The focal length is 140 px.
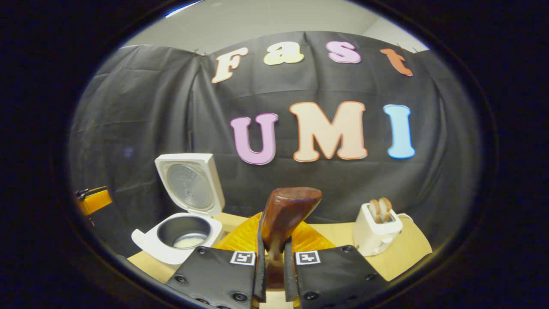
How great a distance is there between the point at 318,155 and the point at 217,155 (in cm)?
55.1

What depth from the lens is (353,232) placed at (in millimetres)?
414

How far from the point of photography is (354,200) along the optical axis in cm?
57.3

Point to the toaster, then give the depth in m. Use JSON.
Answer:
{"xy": [377, 227], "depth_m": 0.260}

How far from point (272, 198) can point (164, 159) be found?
0.384 meters

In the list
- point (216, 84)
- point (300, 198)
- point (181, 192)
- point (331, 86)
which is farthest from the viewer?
point (216, 84)

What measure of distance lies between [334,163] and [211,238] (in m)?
0.572

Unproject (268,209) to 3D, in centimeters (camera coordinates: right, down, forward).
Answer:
(-0.3, 3.4, 7.6)

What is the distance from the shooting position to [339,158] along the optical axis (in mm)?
573

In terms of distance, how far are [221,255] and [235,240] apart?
0.084 ft

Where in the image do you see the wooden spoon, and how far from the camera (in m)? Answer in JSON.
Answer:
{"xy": [288, 215], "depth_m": 0.069}

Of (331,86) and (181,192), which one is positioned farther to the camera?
(331,86)

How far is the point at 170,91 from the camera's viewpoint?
0.586m

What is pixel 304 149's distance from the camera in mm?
602

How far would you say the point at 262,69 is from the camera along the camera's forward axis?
2.022 feet

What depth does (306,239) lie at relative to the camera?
0.284 feet

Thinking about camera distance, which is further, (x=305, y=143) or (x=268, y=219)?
(x=305, y=143)

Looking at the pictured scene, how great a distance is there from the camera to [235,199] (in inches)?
29.88

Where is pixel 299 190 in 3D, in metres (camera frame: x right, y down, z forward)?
(0.015, 0.022, 0.078)
